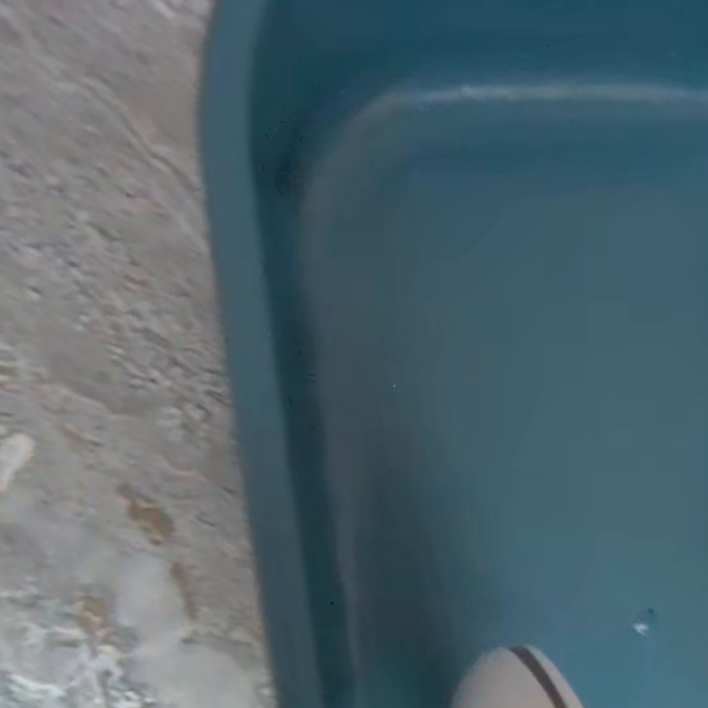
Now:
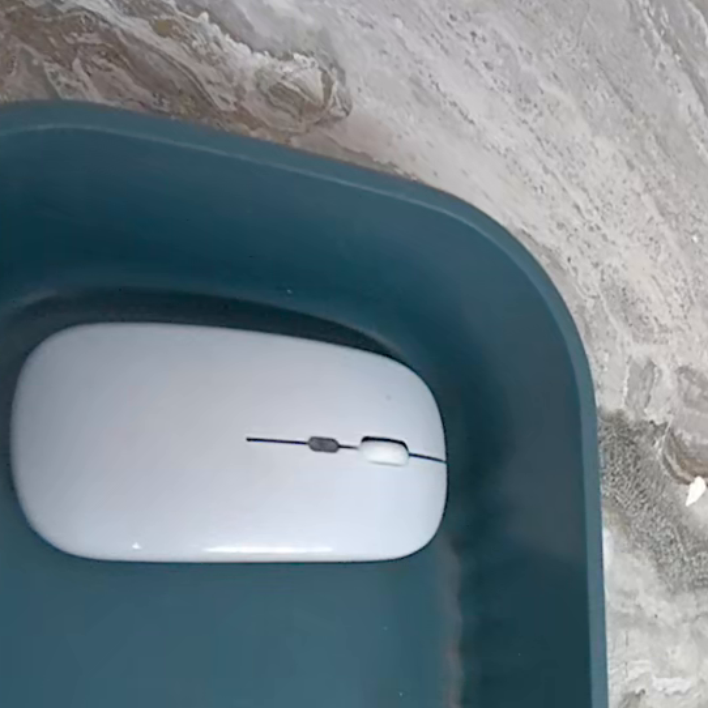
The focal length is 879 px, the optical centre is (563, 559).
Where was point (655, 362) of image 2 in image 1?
out of view
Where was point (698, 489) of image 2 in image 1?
out of view
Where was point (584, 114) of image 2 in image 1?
out of view
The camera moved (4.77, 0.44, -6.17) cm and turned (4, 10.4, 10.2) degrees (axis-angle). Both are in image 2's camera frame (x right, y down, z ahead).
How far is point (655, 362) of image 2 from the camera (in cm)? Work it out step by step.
In image 1: out of view, so can't triangulate
Depth ≈ 33.1 cm
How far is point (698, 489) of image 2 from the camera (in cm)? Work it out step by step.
In image 1: out of view, so can't triangulate
Depth ≈ 33.9 cm
